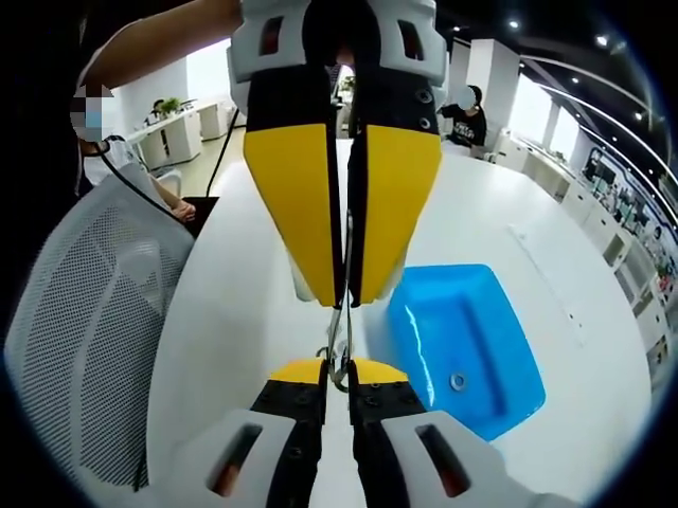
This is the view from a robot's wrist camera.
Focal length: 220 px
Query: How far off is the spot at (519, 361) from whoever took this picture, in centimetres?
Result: 14.6 cm
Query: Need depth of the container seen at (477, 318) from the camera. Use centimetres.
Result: 21.7 cm
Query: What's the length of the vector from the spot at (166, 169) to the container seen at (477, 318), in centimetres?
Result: 352.1 cm
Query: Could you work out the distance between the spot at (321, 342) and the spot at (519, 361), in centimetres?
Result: 19.7 cm
